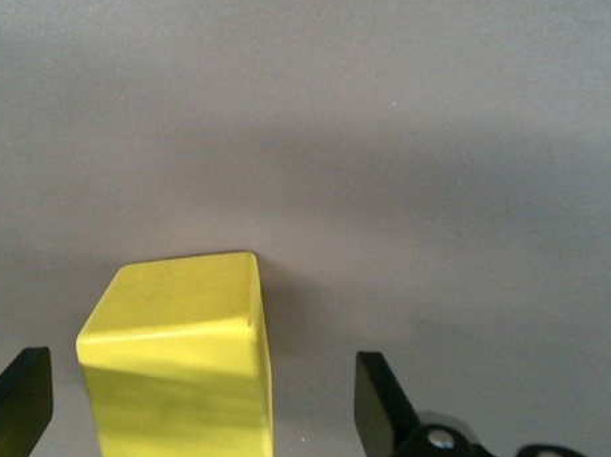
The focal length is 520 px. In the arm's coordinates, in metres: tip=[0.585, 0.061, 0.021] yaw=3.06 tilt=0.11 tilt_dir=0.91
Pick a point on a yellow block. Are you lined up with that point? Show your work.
Yellow block: at (172, 347)
Going straight down, the gripper lands at: (208, 364)
Error right in the picture ≈ -0.007 m
Error up in the picture ≈ 0.020 m
Picture right, in the arm's axes = (cos(yaw), sin(yaw)) = (cos(3.06), sin(3.06)) = (-0.997, 0.082)
Picture up, in the arm's axes = (-sin(yaw), cos(yaw)) = (-0.082, -0.997)
Move = error right × picture right + error up × picture up = -0.007 × (-0.997, 0.082) + 0.020 × (-0.082, -0.997) = (0.005, -0.021) m
Target = tip + move = (0.585, 0.061) + (0.005, -0.021) = (0.590, 0.040) m
Distance to move = √(0.005² + (-0.021)²) = 0.022 m
Lined up (within 0.02 m)? 0.022 ≥ 0.02, so no
